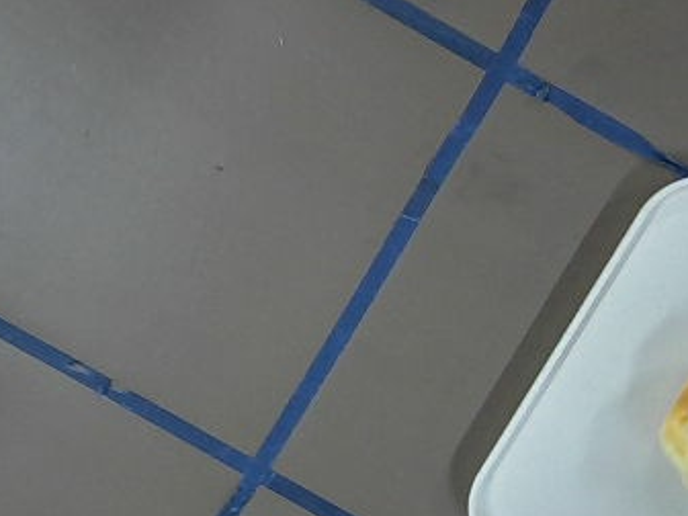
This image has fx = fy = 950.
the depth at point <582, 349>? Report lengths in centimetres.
46.9 centimetres
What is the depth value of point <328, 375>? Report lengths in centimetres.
48.0 centimetres
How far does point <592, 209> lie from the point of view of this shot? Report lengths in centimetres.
45.7 centimetres
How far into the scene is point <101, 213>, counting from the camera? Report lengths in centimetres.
47.1 centimetres
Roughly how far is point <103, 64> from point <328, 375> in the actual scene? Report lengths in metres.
0.188 metres
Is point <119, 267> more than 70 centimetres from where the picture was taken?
no
